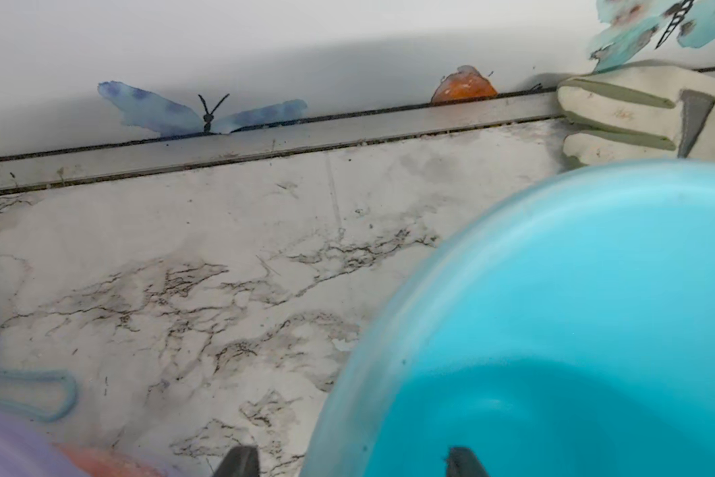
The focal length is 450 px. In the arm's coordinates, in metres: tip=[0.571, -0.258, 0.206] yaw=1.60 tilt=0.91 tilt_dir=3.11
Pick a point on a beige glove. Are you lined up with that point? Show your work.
Beige glove: at (672, 117)
Going straight down, the gripper lands at: (320, 444)
Error right in the picture ≈ 0.267 m
Error up in the picture ≈ 0.212 m
Picture right, in the arm's axes = (cos(yaw), sin(yaw)) = (cos(1.60), sin(1.60)) = (-0.029, 1.000)
Picture up, in the arm's axes = (-sin(yaw), cos(yaw)) = (-1.000, -0.029)
Move = error right × picture right + error up × picture up = 0.267 × (-0.029, 1.000) + 0.212 × (-1.000, -0.029) = (-0.220, 0.261) m
New position = tip + move = (0.571, -0.258) + (-0.220, 0.261) = (0.351, 0.003) m
Length of the move = √((-0.220)² + 0.261²) = 0.341 m
Lined up (within 0.02 m)? 0.341 ≥ 0.02, so no
